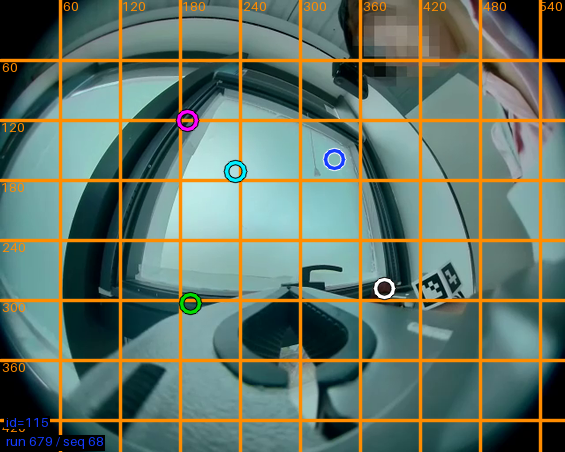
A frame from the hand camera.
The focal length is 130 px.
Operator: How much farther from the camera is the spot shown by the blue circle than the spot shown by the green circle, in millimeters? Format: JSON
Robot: {"answer_mm": 416}
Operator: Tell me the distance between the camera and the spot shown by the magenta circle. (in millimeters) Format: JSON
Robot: {"answer_mm": 279}
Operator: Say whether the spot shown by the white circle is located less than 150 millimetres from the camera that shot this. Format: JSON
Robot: {"answer": false}
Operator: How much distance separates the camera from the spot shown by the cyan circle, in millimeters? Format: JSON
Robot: {"answer_mm": 358}
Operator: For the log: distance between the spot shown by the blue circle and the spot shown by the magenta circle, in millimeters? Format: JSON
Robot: {"answer_mm": 615}
